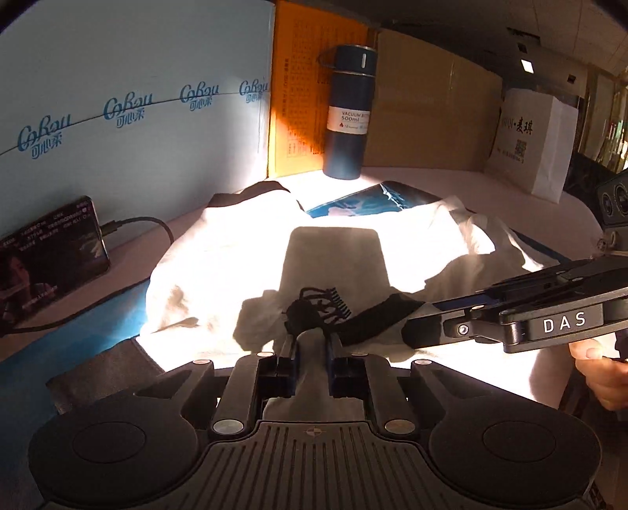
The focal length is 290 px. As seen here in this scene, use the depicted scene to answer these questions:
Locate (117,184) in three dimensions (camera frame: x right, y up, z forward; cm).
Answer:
(-19.8, 8.6, 23.5)

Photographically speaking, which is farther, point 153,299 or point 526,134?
point 526,134

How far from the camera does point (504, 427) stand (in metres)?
0.052

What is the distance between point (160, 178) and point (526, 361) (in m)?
0.393

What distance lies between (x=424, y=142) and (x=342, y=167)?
237mm

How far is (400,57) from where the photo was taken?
42.4 cm

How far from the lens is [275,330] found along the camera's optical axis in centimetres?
17.3

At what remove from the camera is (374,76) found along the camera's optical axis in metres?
0.381

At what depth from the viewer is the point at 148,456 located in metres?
0.045

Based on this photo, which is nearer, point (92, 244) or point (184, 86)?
point (92, 244)

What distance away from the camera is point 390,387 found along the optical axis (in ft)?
0.259

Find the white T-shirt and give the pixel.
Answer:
(220,251)

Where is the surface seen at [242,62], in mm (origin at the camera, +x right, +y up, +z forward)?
(-92, 262, 293)

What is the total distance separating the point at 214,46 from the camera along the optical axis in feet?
0.818

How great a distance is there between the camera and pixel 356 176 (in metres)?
0.470

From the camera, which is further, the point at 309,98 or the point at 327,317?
the point at 309,98

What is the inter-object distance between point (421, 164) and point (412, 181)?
0.353ft

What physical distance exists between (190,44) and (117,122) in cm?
11.8
